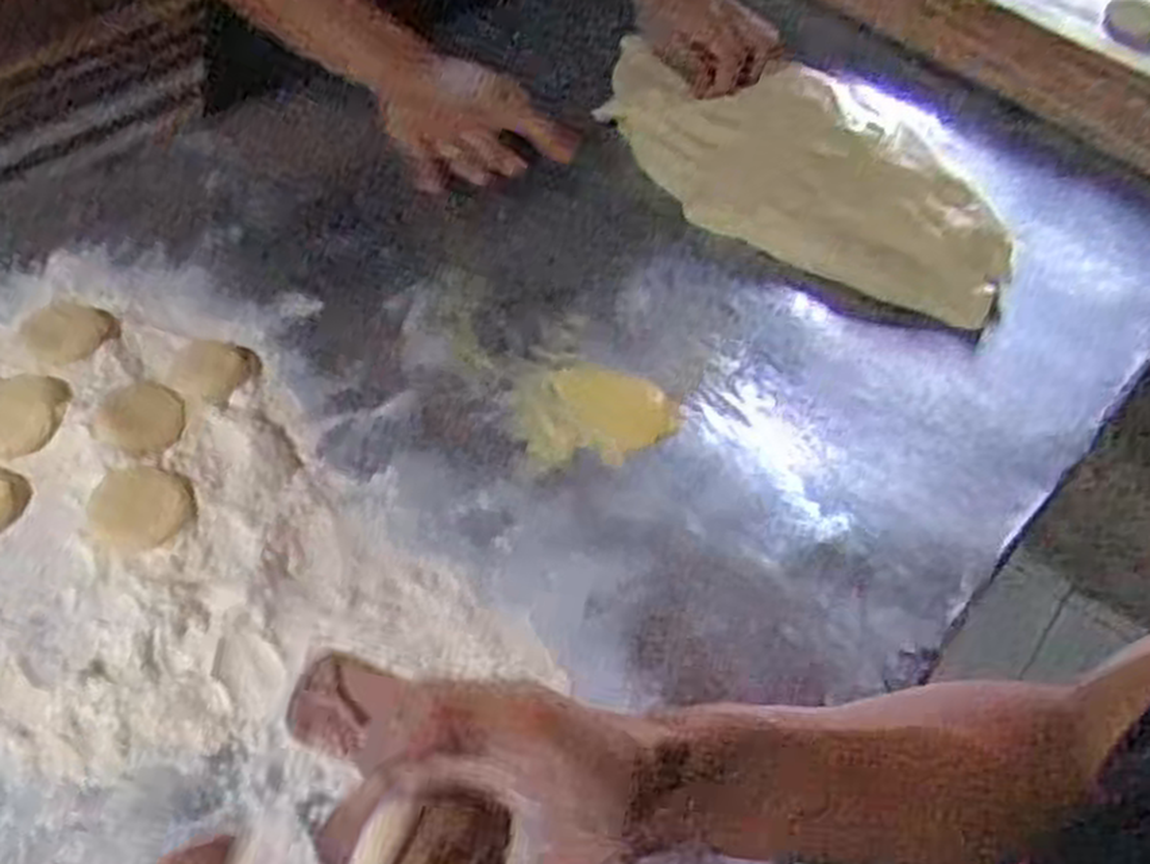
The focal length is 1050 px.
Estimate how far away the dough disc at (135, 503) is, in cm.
54.8
